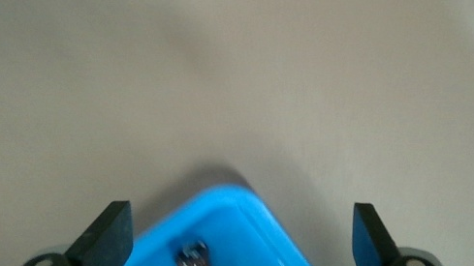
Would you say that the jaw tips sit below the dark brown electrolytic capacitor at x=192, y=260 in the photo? no
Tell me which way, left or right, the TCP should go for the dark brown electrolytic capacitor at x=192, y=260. left
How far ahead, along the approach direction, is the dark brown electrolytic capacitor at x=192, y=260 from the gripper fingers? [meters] 0.131
